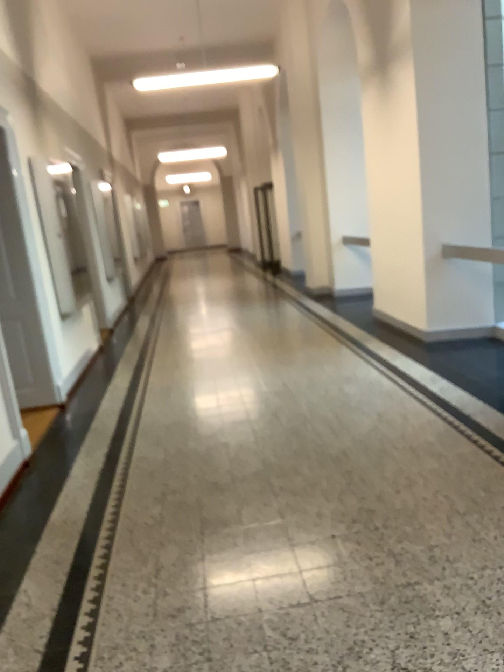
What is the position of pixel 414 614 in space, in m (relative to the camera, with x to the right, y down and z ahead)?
(0.58, 1.01, 2.05)

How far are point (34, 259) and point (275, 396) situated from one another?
91.4 inches

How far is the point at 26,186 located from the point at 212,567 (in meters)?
3.62

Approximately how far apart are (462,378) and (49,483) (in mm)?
3079

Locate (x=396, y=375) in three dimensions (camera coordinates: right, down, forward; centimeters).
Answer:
(118, 34, 470)

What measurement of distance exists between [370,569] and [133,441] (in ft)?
6.94

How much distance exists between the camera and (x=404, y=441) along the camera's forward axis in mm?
3471

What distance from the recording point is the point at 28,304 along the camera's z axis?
475 cm

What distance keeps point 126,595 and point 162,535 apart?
0.43 metres

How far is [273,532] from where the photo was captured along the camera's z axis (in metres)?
2.66

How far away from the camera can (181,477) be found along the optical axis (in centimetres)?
333

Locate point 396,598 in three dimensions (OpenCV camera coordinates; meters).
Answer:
(0.54, 0.99, 2.14)

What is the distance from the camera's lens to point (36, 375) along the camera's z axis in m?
4.79

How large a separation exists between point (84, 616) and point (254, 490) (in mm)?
1102

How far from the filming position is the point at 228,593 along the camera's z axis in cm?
228

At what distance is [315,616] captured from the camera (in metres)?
2.09

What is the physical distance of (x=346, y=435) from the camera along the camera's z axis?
365 cm

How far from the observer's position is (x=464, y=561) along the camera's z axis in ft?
7.56
